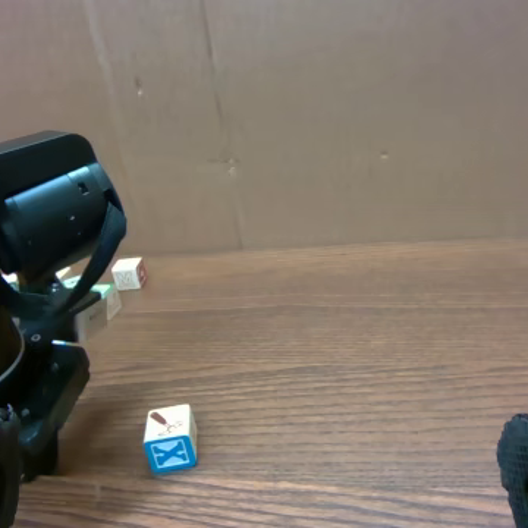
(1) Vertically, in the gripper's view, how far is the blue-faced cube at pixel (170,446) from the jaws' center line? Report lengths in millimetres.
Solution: down: 171
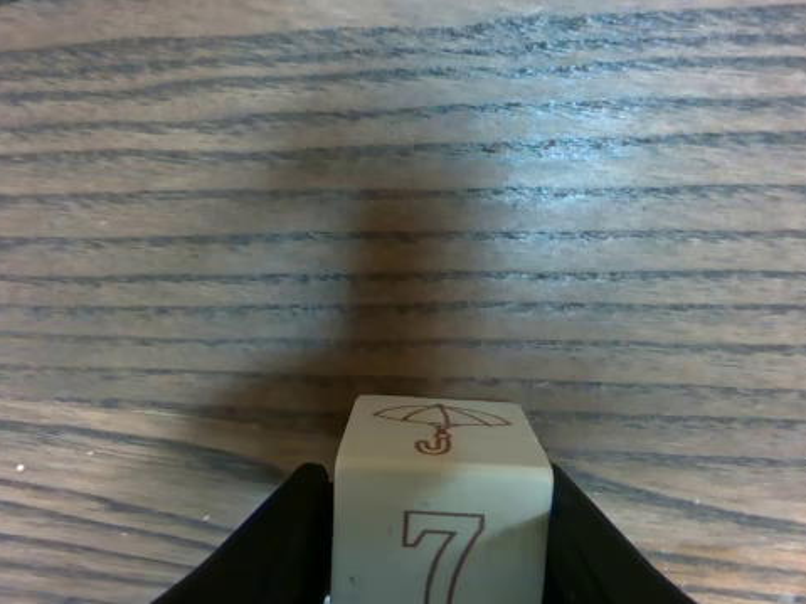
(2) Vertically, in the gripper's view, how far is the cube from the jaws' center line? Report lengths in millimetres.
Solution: up: 18
